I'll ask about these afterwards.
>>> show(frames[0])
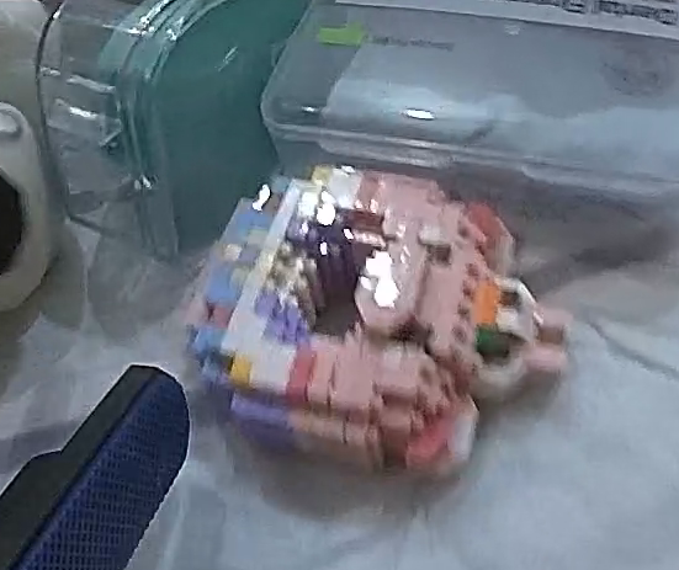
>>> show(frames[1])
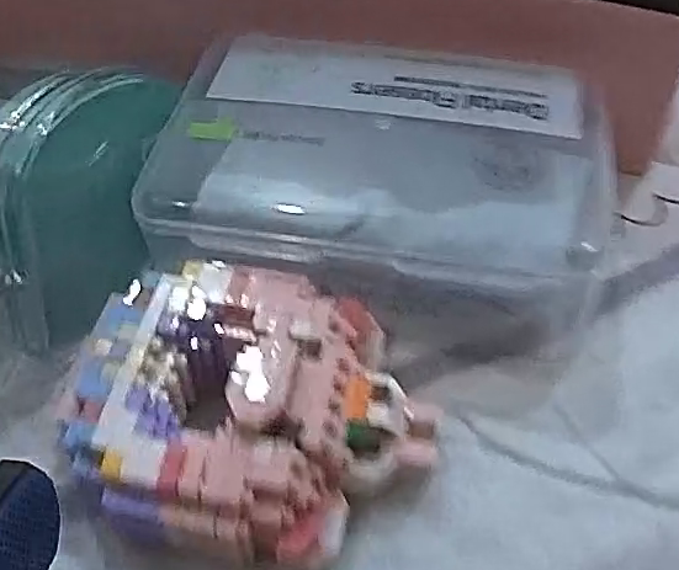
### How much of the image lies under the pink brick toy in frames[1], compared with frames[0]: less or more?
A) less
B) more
A

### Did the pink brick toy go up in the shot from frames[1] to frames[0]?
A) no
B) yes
B

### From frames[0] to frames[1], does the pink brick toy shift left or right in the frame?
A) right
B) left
B

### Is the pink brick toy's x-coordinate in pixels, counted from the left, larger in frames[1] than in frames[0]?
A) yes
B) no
B

